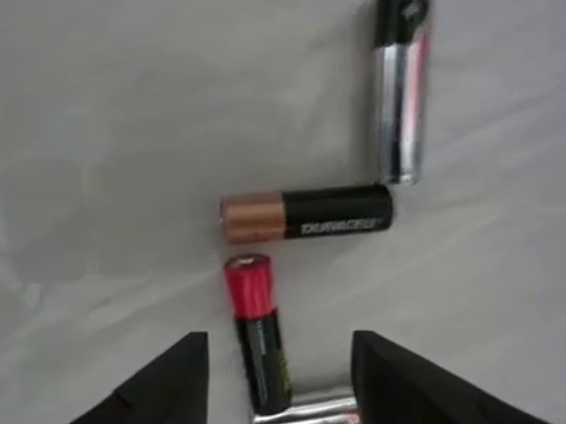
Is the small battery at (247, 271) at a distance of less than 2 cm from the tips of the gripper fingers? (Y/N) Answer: N
